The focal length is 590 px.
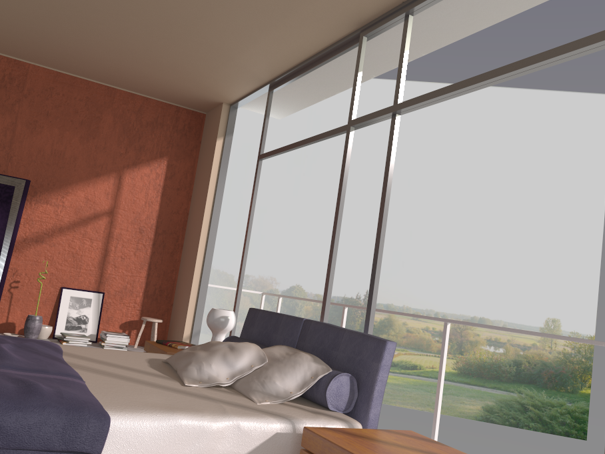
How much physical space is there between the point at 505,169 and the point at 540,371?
7530mm

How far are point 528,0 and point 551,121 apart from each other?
20662 mm

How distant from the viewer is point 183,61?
5.69 metres

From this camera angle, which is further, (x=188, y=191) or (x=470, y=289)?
(x=470, y=289)

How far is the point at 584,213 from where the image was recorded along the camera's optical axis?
72.0ft

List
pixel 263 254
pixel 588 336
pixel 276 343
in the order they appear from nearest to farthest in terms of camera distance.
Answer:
pixel 276 343
pixel 588 336
pixel 263 254

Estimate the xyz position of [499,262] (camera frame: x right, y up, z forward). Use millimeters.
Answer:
(7377, -1322, 22223)

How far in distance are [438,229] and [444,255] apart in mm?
1055

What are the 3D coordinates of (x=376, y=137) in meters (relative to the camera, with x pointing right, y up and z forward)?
(2.99, 3.63, 23.79)

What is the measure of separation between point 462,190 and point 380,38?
62.6 feet

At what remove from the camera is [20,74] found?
630 cm

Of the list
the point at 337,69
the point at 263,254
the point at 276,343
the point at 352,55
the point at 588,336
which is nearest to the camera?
the point at 276,343

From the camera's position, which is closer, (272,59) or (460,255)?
(272,59)

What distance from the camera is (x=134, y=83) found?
258 inches

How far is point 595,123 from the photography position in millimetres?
22319

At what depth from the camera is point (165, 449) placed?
2.24 meters

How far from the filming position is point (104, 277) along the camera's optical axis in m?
6.64

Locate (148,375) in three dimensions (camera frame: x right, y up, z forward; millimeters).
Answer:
(-802, -769, 3076)

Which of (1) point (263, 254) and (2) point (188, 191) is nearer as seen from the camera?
(2) point (188, 191)

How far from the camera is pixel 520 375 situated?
2153cm

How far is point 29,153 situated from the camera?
6315 millimetres

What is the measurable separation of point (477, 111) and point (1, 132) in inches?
790

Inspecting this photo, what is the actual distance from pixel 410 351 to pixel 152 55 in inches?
735
